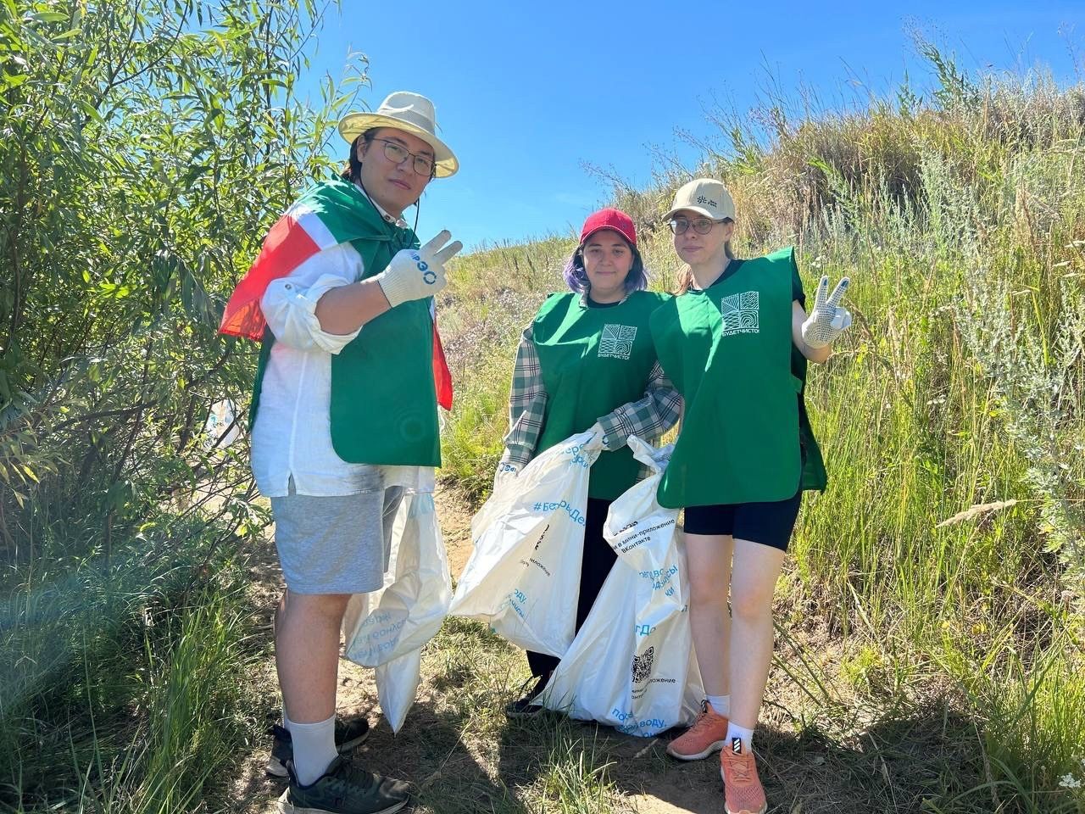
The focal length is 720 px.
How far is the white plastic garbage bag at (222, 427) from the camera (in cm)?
313.3
